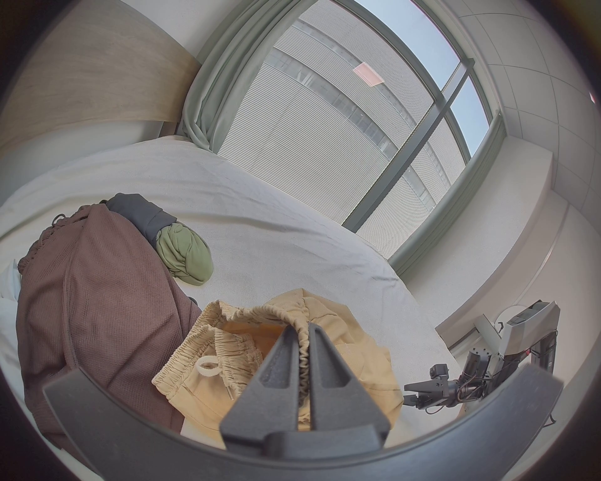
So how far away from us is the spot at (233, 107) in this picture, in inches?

30.9 inches

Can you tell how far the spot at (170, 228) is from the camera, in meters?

0.252 meters

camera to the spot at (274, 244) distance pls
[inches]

20.0 inches

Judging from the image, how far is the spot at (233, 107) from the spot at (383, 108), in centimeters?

115.1 centimeters

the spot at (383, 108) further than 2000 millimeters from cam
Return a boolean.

false

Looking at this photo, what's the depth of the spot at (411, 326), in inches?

24.2 inches

